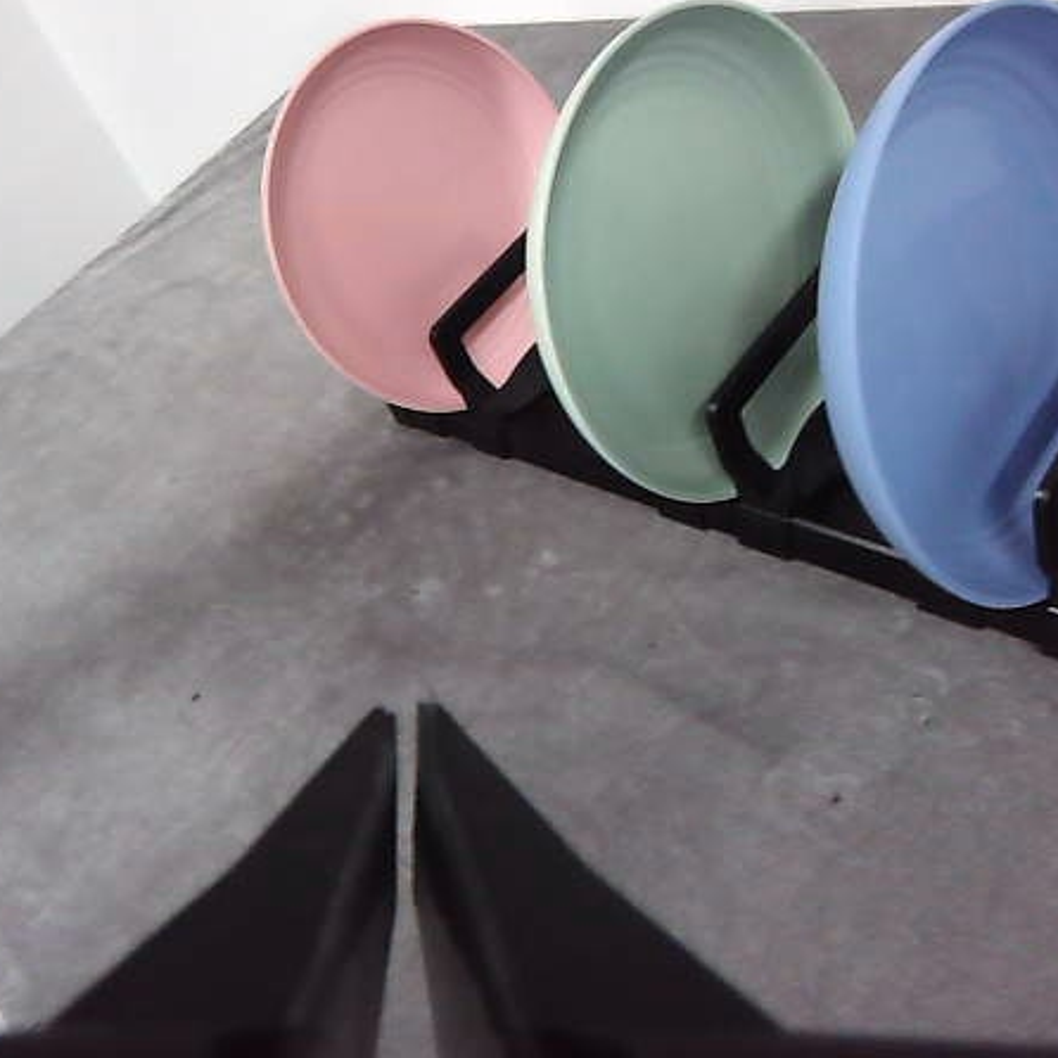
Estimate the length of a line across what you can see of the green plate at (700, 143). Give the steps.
Real size ~ 19.0 cm
Edge pixels: (595, 447), (753, 10)
Apparent size = sqrt((753 - 595)**2 + (447 - 10)**2) = 465 px
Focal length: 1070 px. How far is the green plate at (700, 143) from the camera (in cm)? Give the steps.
Depth = focal length * real size / apparent size = 1070 * 19.0 / 465 = 43.7 cm
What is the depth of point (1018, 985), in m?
0.32
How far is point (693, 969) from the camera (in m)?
0.07
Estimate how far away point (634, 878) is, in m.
0.38
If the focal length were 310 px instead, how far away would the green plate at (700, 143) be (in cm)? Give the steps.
Depth = focal length * real size / apparent size = 310 * 19.0 / 465 = 12.7 cm
